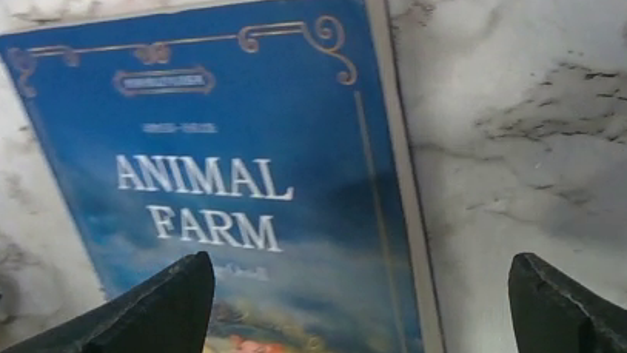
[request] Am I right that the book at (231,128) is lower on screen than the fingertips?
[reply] no
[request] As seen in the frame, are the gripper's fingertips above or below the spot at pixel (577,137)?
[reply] below
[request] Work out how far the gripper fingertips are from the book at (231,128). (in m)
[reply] 0.058 m
